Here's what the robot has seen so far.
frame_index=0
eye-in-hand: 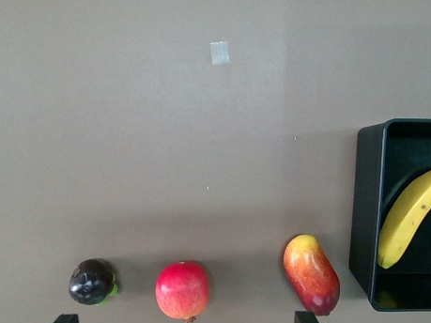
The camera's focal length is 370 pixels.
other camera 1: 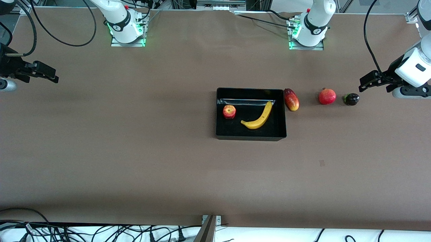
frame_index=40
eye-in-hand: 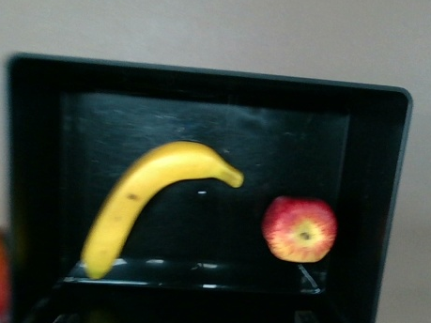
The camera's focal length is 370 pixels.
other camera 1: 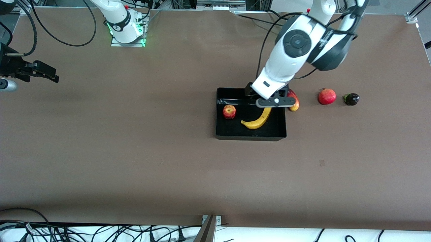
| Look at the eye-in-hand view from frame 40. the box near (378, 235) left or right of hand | right |
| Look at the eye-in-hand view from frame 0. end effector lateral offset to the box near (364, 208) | 21.6 cm right |
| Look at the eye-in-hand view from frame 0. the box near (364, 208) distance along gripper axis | 32.7 cm |
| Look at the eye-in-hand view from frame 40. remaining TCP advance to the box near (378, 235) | 16.2 cm |
